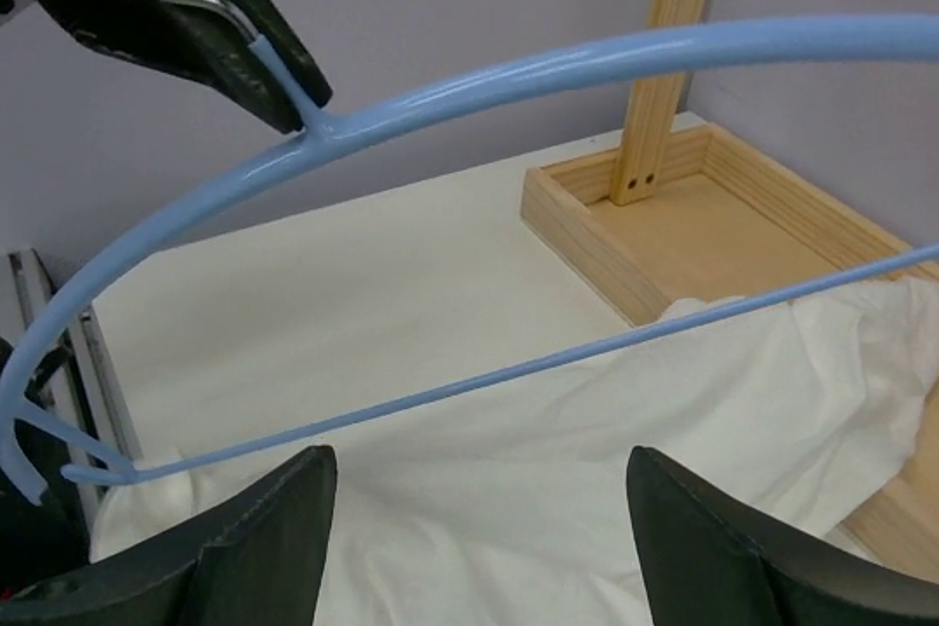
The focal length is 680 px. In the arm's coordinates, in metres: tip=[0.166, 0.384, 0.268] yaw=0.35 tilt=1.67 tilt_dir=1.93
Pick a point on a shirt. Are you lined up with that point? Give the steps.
Shirt: pixel (499, 611)
Spot straight below the gripper: below the picture
Offset right in the picture ≈ 0.015 m
Offset up in the picture ≈ 0.072 m
Picture right, in the arm's axes = (cos(yaw), sin(yaw)) = (cos(0.35), sin(0.35)) = (0.939, 0.343)
Picture up, in the arm's axes = (-sin(yaw), cos(yaw)) = (-0.343, 0.939)
Move = offset right * picture right + offset up * picture up = 0.015 * (0.939, 0.343) + 0.072 * (-0.343, 0.939) = (-0.011, 0.073) m
Goal = tip + move = (0.166, 0.384) + (-0.011, 0.073) = (0.155, 0.457) m
Distance to move = sqrt((-0.011)^2 + 0.073^2) = 0.074 m
Lined up (within 0.02 m)? 0.074 >= 0.02, so no
